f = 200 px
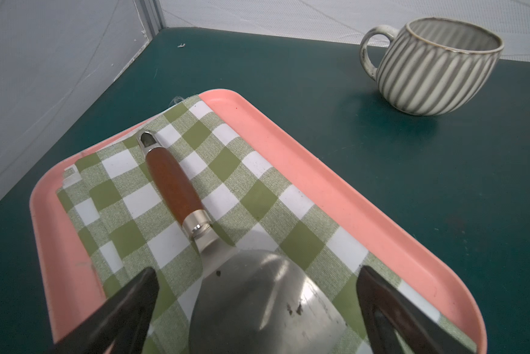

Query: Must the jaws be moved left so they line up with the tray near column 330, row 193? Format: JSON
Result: {"estimate": false}
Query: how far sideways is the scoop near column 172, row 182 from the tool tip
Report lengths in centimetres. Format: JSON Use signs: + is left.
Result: {"left_cm": 6.7}
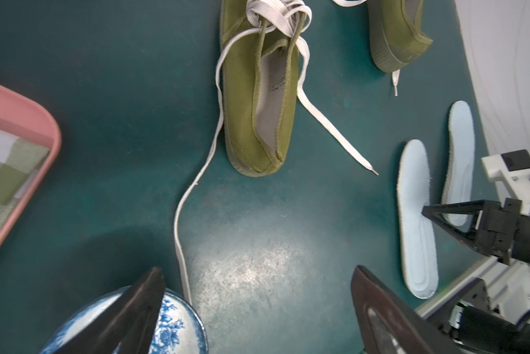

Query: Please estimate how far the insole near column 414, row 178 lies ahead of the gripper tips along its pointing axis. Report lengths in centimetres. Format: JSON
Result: {"estimate_cm": 24.6}
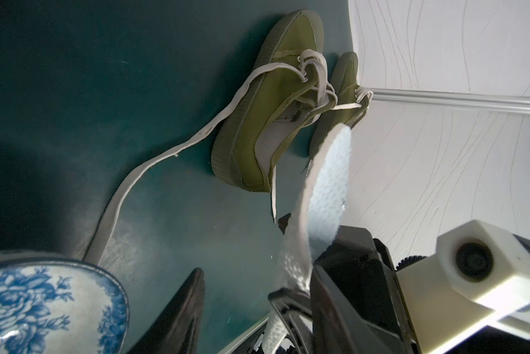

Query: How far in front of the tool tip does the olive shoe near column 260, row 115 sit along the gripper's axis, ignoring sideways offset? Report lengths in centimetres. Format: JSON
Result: {"estimate_cm": 14.8}
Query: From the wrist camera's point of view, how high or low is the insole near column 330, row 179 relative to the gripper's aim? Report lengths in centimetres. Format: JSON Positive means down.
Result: {"down_cm": -3.4}
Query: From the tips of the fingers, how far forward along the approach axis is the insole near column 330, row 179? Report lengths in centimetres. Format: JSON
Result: {"estimate_cm": 3.1}
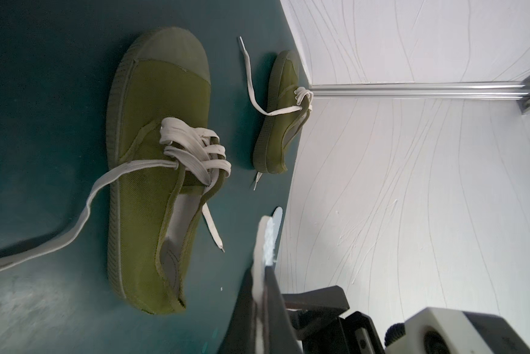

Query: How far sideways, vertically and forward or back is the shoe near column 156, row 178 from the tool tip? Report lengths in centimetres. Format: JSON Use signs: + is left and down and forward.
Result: {"left_cm": 8.4, "down_cm": -0.2, "forward_cm": 8.6}
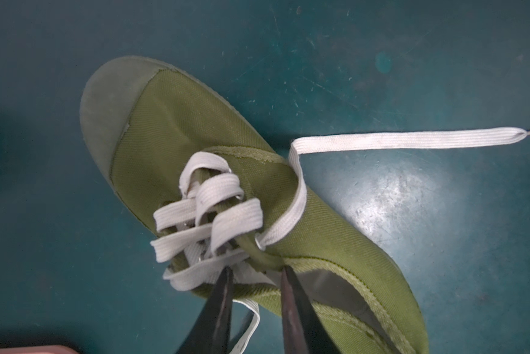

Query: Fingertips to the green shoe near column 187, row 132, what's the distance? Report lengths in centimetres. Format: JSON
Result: {"estimate_cm": 9.5}
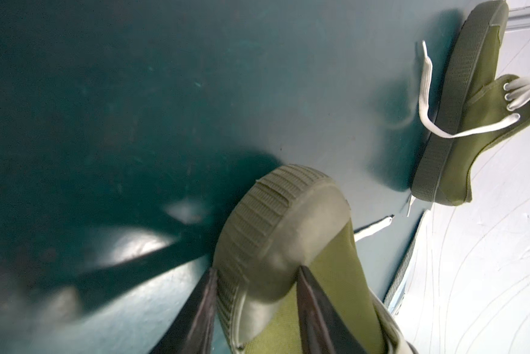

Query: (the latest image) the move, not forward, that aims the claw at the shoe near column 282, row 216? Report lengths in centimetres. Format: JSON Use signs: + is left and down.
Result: {"left_cm": -1.1, "down_cm": -3.4}
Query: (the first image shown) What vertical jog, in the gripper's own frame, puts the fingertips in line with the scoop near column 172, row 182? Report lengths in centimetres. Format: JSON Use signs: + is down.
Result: {"down_cm": -0.4}
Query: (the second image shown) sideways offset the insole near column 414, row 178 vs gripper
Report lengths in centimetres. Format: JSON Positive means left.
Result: {"left_cm": -27.7}
